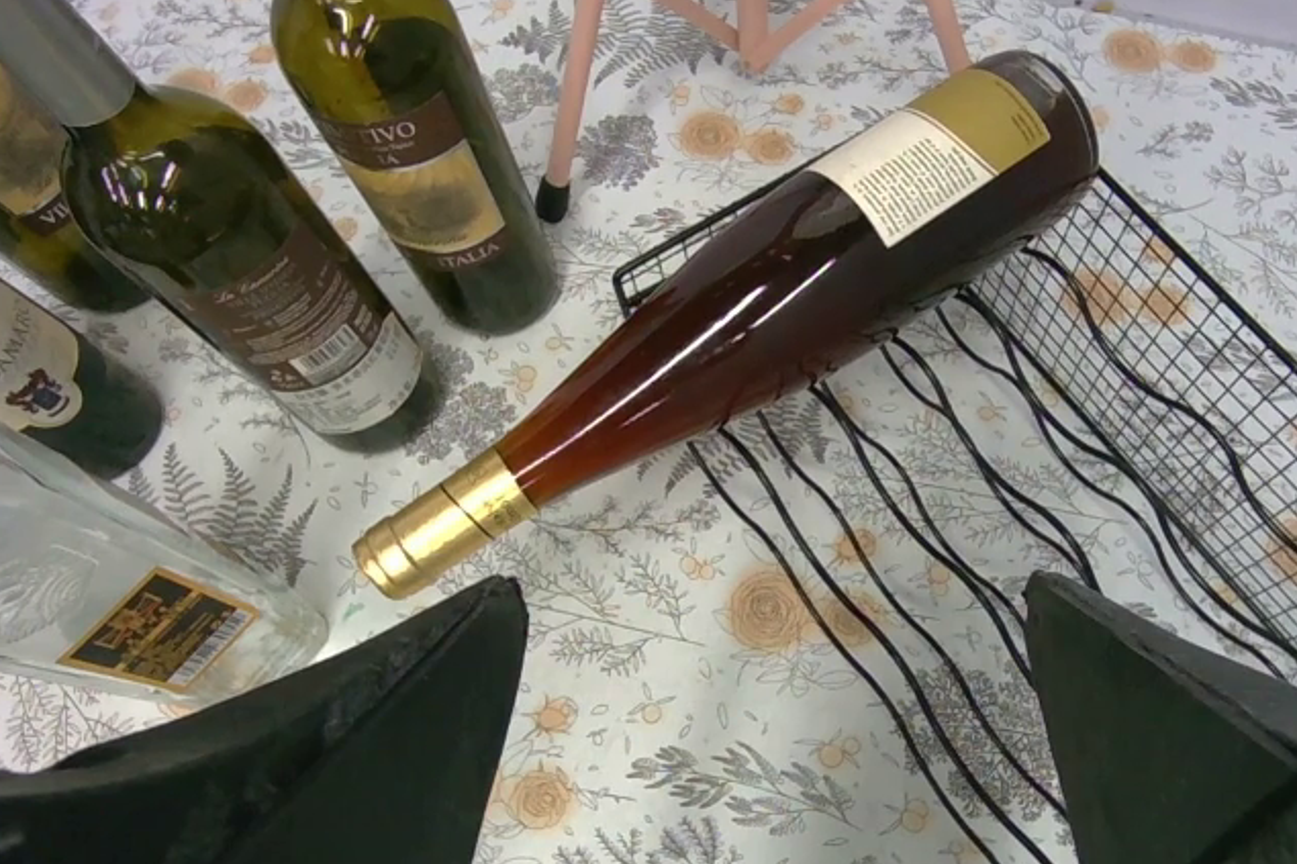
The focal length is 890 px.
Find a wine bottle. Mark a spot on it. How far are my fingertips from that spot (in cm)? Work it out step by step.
Where the fingertips would meet: at (773, 590), depth ≈ 14.9 cm
Wine bottle: at (188, 205), depth ≈ 31.2 cm
Forward = object depth − fingertip depth = 31.2 − 14.9 = 16.3 cm
Right of the fingertips ≈ -21.0 cm
Down from the fingertips ≈ -11.7 cm
Total distance = √(forward² + right² + down²) = √(16.3² + (-21.0)² + (-11.7)²) = 29.0 cm
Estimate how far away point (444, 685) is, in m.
0.113
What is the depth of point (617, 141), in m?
0.570
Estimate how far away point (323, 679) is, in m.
0.097
